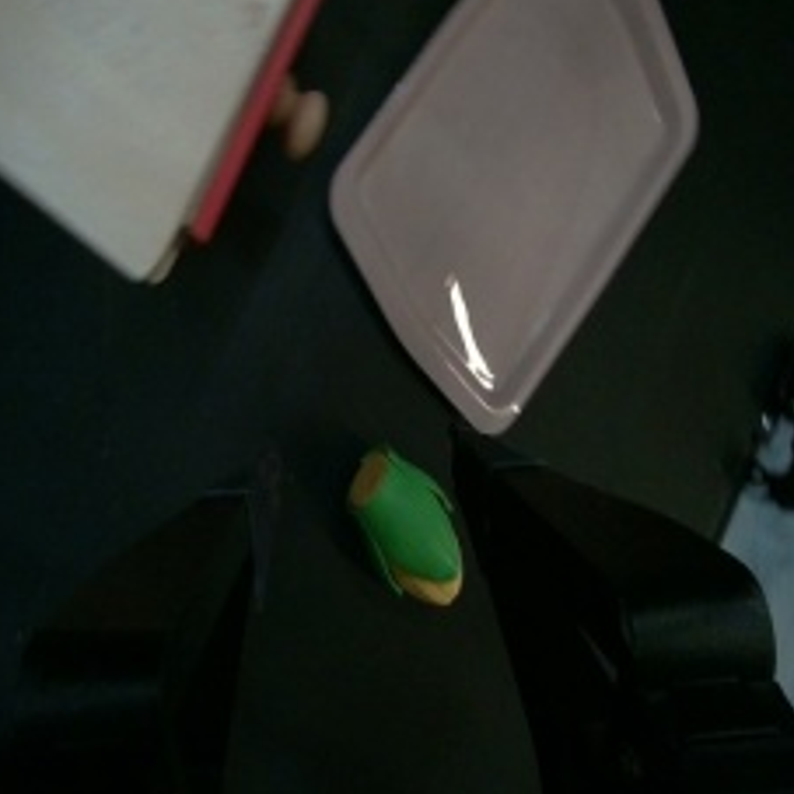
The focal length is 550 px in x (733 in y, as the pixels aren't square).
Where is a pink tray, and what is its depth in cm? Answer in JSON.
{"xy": [540, 173], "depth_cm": 30.5}
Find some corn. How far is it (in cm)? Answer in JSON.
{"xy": [403, 529], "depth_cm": 27.1}
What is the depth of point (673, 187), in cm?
33.8
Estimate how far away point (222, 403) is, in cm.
26.9
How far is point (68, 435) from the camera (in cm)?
25.1
